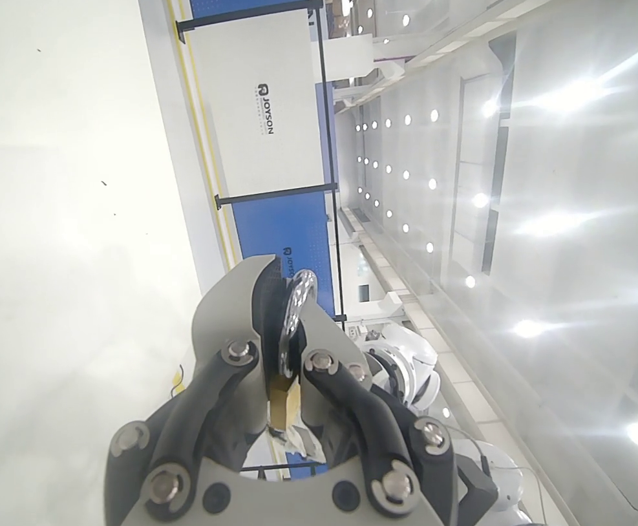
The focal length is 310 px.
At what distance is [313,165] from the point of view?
294.0 cm

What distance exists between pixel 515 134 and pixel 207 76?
162.41 inches

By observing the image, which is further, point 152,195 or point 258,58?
point 258,58

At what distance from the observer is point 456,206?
5.85m

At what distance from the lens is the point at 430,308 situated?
22.458 ft

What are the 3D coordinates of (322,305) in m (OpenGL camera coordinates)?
(0.043, -0.478, -3.492)

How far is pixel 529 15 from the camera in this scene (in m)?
3.98

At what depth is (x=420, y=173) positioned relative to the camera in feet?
22.43

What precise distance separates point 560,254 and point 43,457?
193.87 inches

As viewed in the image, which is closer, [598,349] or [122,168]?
[122,168]

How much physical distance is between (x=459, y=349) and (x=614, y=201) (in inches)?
140.49

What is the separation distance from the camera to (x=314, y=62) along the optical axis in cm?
262.9

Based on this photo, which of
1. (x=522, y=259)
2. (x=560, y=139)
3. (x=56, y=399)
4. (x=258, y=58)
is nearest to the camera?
(x=56, y=399)

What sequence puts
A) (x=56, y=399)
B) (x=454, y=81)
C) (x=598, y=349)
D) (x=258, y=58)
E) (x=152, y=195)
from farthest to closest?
(x=454, y=81) → (x=598, y=349) → (x=258, y=58) → (x=152, y=195) → (x=56, y=399)

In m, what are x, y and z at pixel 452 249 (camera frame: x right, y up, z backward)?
(2.532, 0.246, -6.109)

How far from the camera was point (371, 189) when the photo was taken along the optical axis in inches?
320.86

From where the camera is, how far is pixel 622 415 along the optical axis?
124.22 inches

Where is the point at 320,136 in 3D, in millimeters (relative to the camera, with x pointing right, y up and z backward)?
(14, 1128, -2847)

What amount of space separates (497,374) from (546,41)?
462.5 centimetres

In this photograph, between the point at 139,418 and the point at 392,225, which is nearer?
the point at 139,418

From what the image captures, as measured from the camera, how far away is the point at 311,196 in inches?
120.09

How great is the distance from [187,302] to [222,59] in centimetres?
272.9

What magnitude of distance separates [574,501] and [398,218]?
230.14 inches
